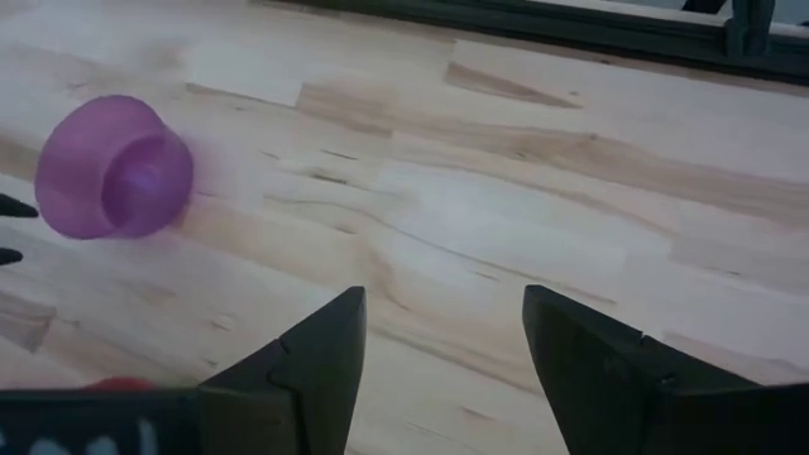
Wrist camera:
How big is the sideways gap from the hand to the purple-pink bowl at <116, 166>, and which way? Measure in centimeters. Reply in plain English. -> Should be 25.8 cm to the left.
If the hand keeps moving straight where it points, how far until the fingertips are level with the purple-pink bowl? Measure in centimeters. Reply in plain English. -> Around 24.7 cm forward.
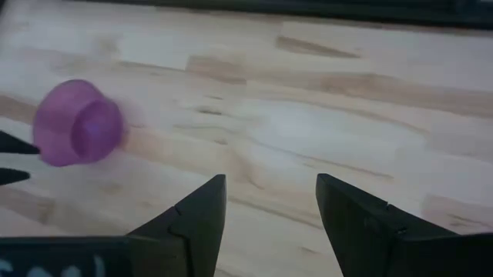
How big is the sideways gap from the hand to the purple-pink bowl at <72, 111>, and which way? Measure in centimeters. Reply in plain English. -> Should be 26.5 cm to the left.
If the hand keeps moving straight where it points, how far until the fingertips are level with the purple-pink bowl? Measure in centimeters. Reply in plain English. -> Around 25.4 cm forward.
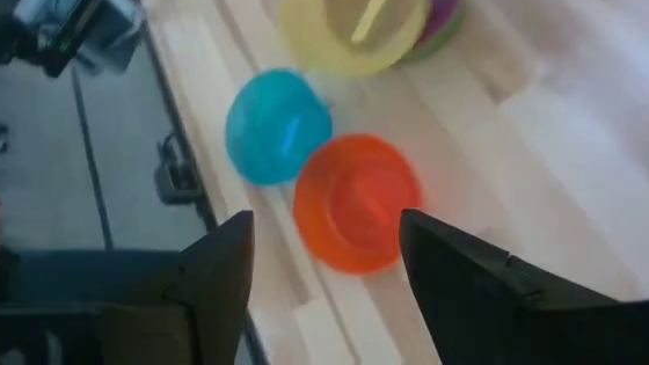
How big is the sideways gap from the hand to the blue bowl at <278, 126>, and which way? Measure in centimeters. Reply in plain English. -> Should be 2.5 cm to the left.
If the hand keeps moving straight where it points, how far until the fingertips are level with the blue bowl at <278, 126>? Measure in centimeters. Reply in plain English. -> Around 31.3 cm forward.
